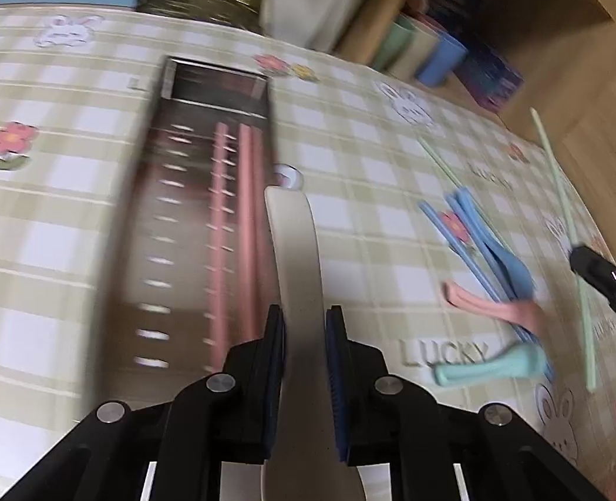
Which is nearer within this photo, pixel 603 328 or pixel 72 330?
pixel 72 330

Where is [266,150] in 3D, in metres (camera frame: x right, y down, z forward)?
(-0.035, -0.084, 0.296)

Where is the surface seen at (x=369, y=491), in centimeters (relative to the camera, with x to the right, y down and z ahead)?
(3.5, 14.1, 17.4)

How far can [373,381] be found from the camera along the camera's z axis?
8.3cm

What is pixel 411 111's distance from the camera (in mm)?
456

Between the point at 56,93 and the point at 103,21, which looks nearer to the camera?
the point at 56,93

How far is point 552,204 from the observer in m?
0.50

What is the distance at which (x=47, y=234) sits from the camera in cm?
18.2

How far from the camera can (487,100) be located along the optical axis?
26.36 inches

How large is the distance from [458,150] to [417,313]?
0.29 m

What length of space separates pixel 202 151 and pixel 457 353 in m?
0.25

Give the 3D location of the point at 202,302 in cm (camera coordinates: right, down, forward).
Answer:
(-6.1, 3.1, 20.3)

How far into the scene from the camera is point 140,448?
66 mm

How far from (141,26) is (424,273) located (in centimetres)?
41.9

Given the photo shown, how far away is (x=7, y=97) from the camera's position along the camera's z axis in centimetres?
21.5

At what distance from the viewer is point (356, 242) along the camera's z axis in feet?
0.91

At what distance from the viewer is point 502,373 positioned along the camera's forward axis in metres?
0.26

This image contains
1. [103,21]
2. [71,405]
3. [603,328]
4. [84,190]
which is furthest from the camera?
[603,328]

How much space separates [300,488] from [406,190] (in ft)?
0.97

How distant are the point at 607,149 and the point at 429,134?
0.49 meters

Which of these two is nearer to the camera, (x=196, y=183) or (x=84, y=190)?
(x=84, y=190)

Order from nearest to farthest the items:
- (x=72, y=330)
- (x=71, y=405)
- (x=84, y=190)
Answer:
(x=71, y=405) < (x=72, y=330) < (x=84, y=190)

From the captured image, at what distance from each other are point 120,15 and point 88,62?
0.435 feet
